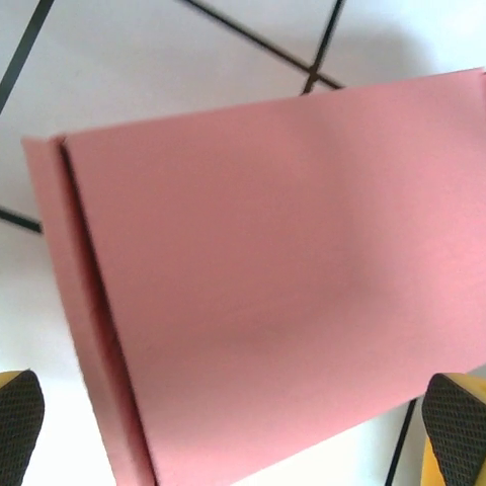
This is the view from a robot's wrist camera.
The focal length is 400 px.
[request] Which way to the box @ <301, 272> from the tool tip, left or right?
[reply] Hmm, right.
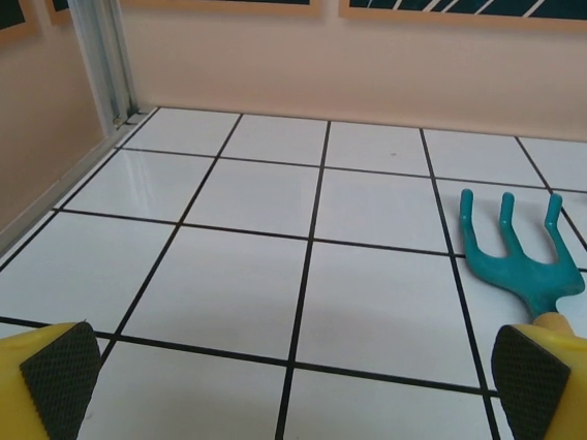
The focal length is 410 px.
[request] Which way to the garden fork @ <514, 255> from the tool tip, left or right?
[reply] Hmm, right.
